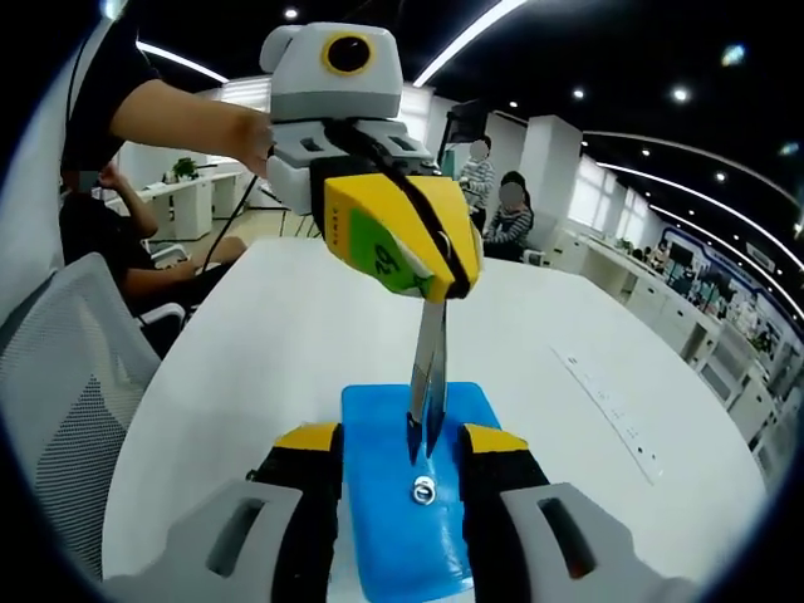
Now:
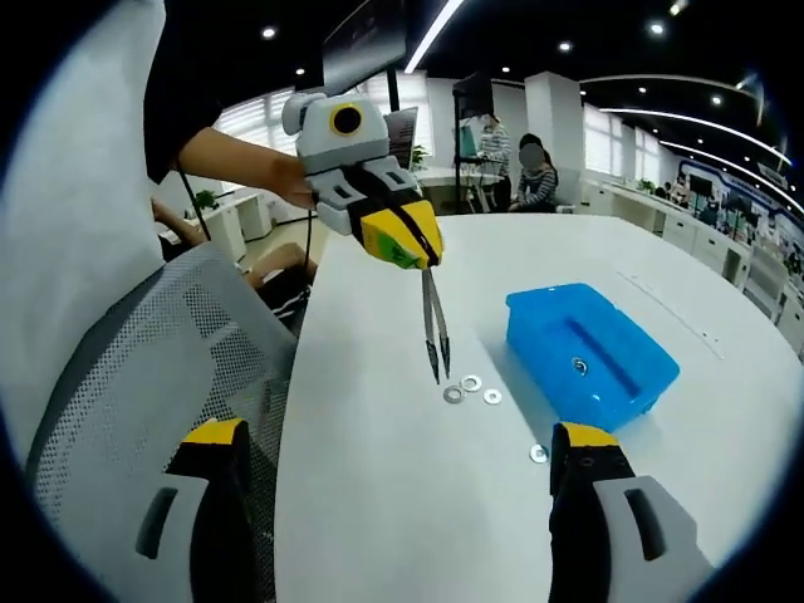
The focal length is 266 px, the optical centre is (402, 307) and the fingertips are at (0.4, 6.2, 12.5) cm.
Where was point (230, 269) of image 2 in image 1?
[105, 284]
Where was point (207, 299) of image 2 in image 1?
[67, 326]
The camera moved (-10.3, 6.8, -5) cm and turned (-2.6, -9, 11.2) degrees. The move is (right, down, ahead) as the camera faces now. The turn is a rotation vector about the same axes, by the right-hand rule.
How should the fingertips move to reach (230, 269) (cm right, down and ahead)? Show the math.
In image 1: (105, 284)
Lens distortion: too large to triangulate
Depth ~ 23.9 cm
Right of the camera ~ -18.4 cm
Down from the camera ~ -4.0 cm
From the fingertips = (right, down, depth) - fingertips = (-18.4, -4.0, 23.9) - (0.4, 6.2, 12.5) = (-18.8, -10.2, 11.4) cm
Is that point where the fingertips would close? no
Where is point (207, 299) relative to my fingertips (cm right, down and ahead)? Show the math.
In image 1: (67, 326)
Lens distortion: too large to triangulate
Depth ~ 20.7 cm
Right of the camera ~ -18.8 cm
Down from the camera ~ -0.7 cm
From the fingertips = (right, down, depth) - fingertips = (-18.8, -0.7, 20.7) - (0.4, 6.2, 12.5) = (-19.2, -6.9, 8.2) cm
Is that point where the fingertips would close? no
